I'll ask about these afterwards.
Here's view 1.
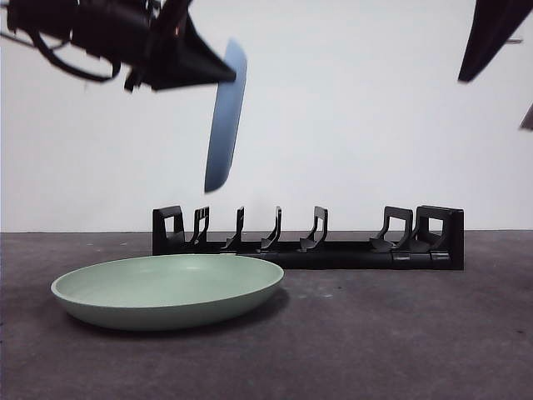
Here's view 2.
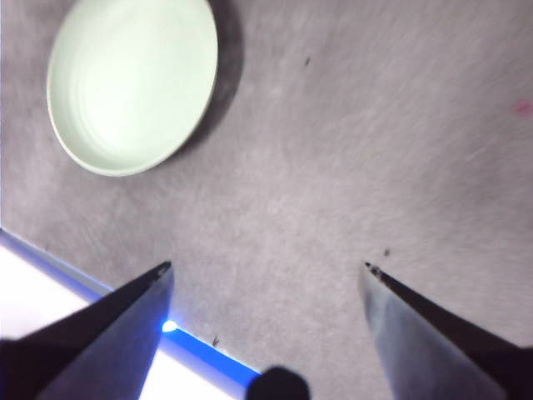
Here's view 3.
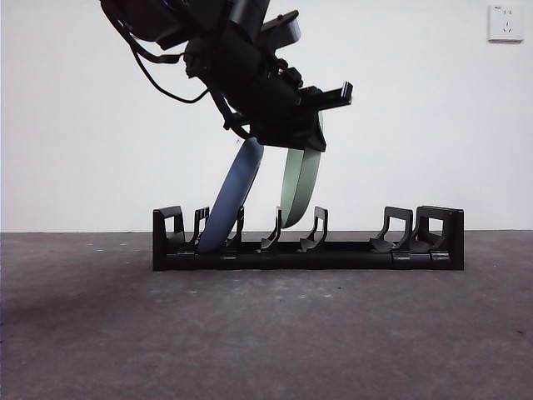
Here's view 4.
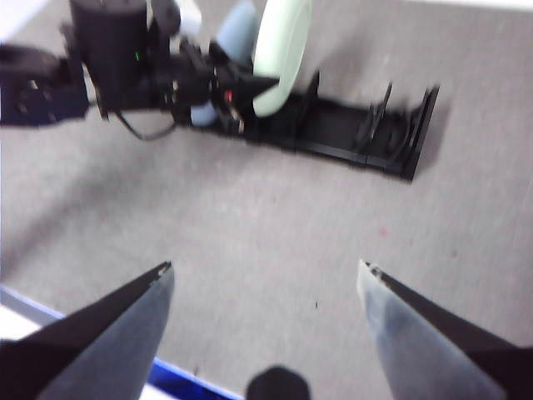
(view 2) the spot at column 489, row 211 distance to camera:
252 millimetres
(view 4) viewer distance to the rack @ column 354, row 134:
581 millimetres
